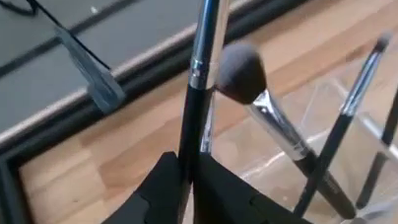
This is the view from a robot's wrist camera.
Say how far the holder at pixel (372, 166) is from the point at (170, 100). ~15.4 centimeters
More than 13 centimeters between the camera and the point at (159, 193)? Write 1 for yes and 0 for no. 0
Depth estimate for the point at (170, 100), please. ~26.9 centimeters
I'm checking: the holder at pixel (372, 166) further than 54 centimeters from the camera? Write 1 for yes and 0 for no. 0
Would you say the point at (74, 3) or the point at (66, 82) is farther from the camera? The point at (74, 3)
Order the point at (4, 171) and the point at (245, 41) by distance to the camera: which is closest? The point at (4, 171)
